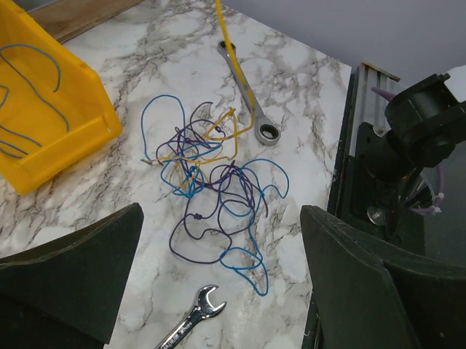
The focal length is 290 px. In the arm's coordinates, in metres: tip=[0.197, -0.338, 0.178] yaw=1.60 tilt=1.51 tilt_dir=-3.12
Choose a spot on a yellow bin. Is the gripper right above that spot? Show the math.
Yellow bin: at (59, 116)
Going straight down, the gripper lands at: (186, 292)
Offset right in the image ≈ -0.171 m
Offset up in the image ≈ 0.181 m
Image right, in the arm's axes = (cos(yaw), sin(yaw)) = (cos(1.60), sin(1.60)) = (-0.029, 1.000)
Image up, in the arm's axes = (-sin(yaw), cos(yaw)) = (-1.000, -0.029)
Move = offset right × image right + offset up × image up = -0.171 × (-0.029, 1.000) + 0.181 × (-1.000, -0.029) = (-0.176, -0.176) m
New position = tip + move = (0.197, -0.338) + (-0.176, -0.176) = (0.021, -0.514) m
Length of the move = √((-0.176)² + (-0.176)²) = 0.249 m
Lined up (within 0.02 m)? 0.249 ≥ 0.02, so no
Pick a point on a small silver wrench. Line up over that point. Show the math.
Small silver wrench: at (202, 310)
Going straight down, the gripper lands at: (186, 292)
Offset right in the image ≈ 0.017 m
Offset up in the image ≈ -0.015 m
Image right, in the arm's axes = (cos(yaw), sin(yaw)) = (cos(1.60), sin(1.60)) = (-0.029, 1.000)
Image up, in the arm's axes = (-sin(yaw), cos(yaw)) = (-1.000, -0.029)
Move = offset right × image right + offset up × image up = 0.017 × (-0.029, 1.000) + (-0.015) × (-1.000, -0.029) = (0.015, 0.017) m
New position = tip + move = (0.197, -0.338) + (0.015, 0.017) = (0.212, -0.321) m
Length of the move = √(0.015² + 0.017²) = 0.023 m
Already lined up (within 0.02 m)? 0.023 ≥ 0.02, so no
